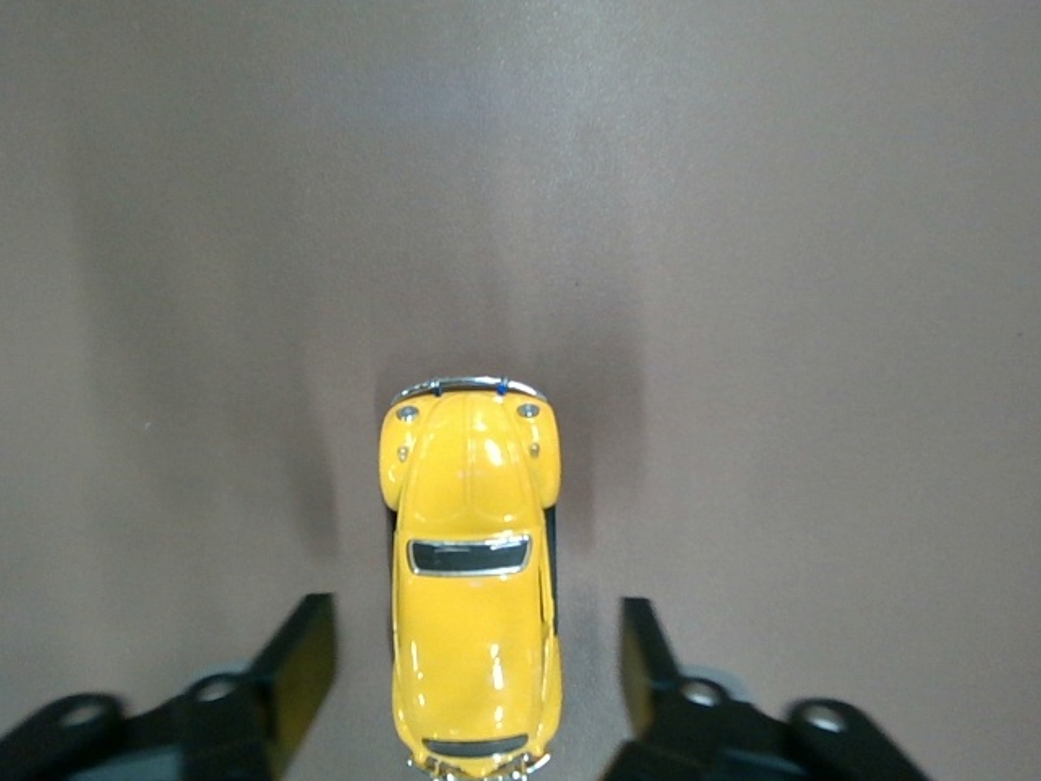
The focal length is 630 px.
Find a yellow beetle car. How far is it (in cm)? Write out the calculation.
Location: (467, 443)
Edges: (393, 579), (556, 578)
Span in pixels = √((556 − 393)² + (579 − 578)²) = 163 px
Actual span ≈ 4.1 cm
Distance from the camera = focal length × actual span ÷ span in pixels = 630 × 4.1 ÷ 163 = 15.8 cm
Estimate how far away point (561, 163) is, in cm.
17.5
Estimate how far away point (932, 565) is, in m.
0.192
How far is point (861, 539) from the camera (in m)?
0.190
